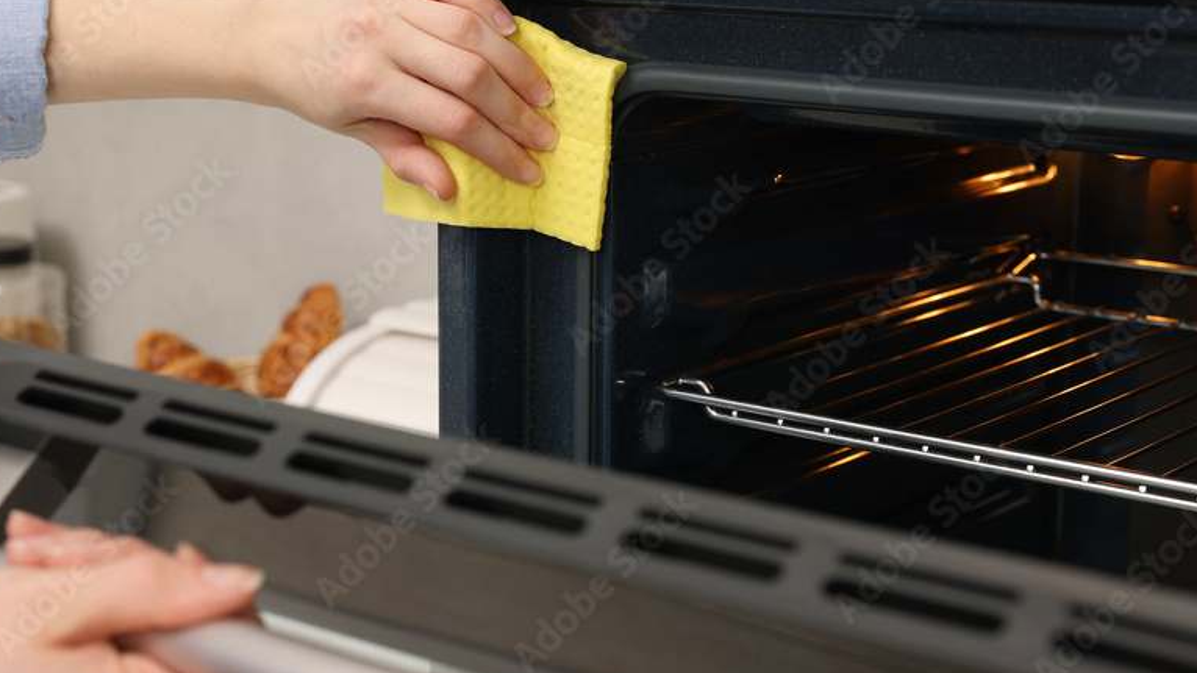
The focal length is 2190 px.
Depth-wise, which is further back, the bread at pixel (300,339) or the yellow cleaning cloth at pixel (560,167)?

the bread

